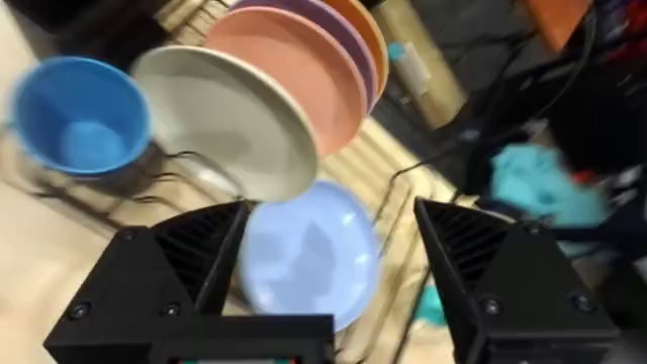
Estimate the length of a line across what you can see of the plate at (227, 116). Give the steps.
Real size ~ 17.5 cm
Edges: (134, 67), (315, 176)
Size in pixels = sqrt((315 - 134)**2 + (176 - 67)**2) = 211 px
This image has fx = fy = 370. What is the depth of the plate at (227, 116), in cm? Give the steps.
Depth = focal length * real size / size in pixels = 370 * 17.5 / 211 = 30.7 cm
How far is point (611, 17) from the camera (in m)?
3.143
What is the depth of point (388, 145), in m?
0.560
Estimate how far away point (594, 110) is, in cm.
197.1
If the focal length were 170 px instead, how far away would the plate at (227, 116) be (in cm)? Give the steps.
Depth = focal length * real size / size in pixels = 170 * 17.5 / 211 = 14.1 cm
